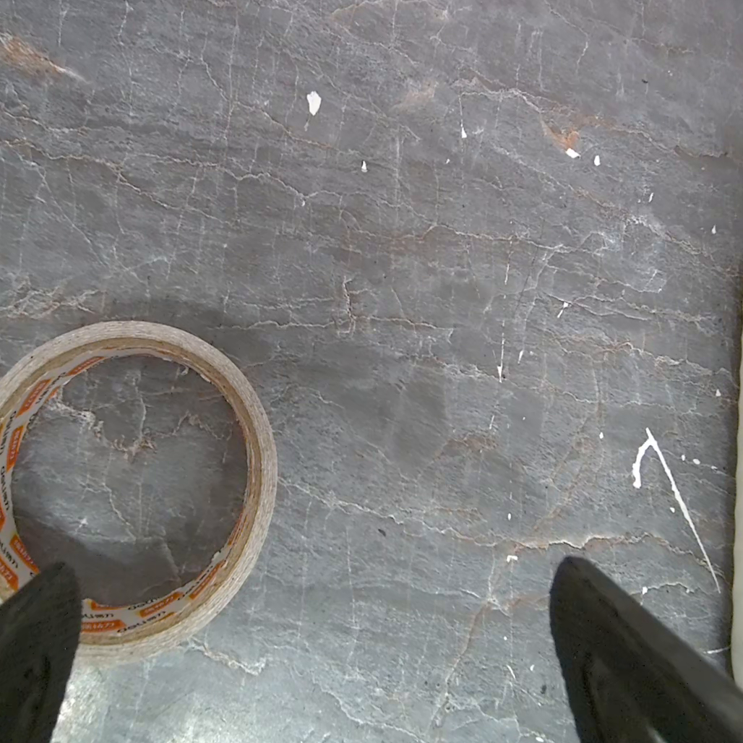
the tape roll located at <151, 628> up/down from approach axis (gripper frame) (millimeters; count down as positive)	47
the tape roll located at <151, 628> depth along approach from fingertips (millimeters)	26
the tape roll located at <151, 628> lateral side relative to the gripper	left
